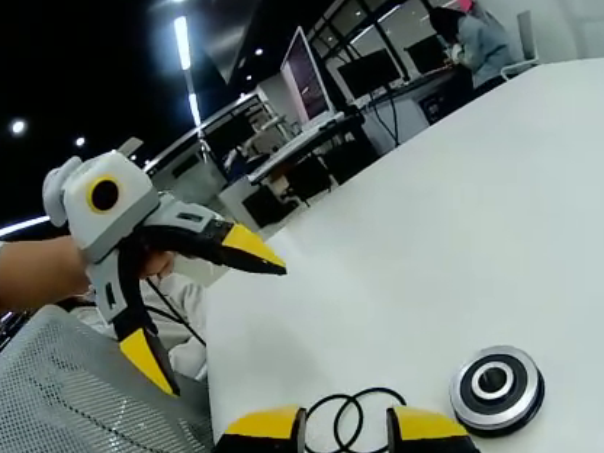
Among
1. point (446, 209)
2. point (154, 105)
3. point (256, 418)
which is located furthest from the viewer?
point (154, 105)

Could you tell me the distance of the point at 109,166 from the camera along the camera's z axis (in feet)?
0.626

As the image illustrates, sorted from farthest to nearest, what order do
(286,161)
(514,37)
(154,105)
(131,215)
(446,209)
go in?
(154,105) → (514,37) → (286,161) → (446,209) → (131,215)

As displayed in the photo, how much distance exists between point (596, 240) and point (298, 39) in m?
0.735

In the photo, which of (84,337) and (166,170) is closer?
(84,337)

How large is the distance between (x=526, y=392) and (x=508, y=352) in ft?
0.075

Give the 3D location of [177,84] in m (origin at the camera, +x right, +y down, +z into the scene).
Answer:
(-1.753, -1.999, 3.720)

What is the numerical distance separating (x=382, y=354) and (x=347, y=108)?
2.209 feet

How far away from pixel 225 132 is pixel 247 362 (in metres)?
3.359

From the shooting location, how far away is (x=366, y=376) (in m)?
0.169

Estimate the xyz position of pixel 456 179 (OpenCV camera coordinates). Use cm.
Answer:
(18.2, -6.1, 33.1)

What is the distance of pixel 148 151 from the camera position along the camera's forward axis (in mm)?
4586

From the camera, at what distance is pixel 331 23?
386.7cm

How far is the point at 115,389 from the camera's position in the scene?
196mm

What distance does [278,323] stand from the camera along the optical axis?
0.949 feet

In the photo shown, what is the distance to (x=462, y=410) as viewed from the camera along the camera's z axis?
0.097 metres

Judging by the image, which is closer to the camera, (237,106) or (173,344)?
(173,344)

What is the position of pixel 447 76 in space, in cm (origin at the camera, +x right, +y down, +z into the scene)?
(95.7, -106.8, 176.0)

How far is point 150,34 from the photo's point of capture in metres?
2.415

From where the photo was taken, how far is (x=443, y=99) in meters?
1.828

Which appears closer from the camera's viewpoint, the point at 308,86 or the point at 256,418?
the point at 256,418

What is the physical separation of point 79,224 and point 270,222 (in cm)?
354.9

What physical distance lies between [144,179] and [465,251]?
0.838 ft
